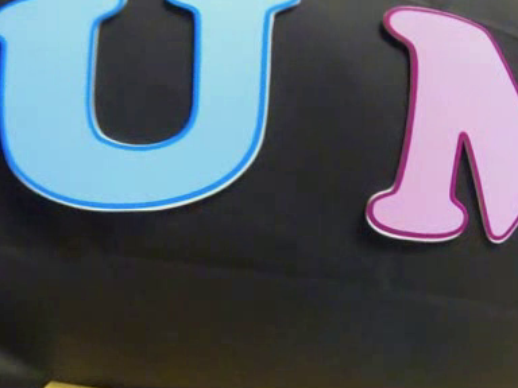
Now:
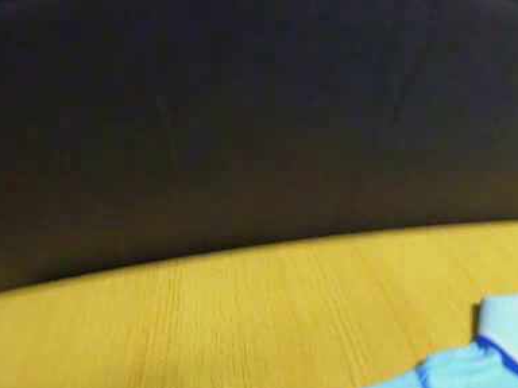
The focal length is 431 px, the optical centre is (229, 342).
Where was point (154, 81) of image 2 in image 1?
[253, 326]
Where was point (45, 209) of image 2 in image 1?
[175, 364]
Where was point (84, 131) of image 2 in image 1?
[213, 337]
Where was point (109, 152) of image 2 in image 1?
[220, 350]
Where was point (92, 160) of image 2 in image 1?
[210, 351]
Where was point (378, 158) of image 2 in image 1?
[352, 378]
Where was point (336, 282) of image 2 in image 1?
out of view
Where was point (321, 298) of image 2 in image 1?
out of view
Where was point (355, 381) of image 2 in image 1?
out of view
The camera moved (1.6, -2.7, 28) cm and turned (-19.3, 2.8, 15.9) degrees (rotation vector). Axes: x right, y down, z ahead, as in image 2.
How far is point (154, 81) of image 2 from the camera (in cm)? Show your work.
Same point in image 1: (253, 326)
Lens distortion: too large to triangulate
Estimated depth ≈ 19.5 cm
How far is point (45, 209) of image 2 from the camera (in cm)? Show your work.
Same point in image 1: (175, 364)
Lens distortion: too large to triangulate
Estimated depth ≈ 27.1 cm
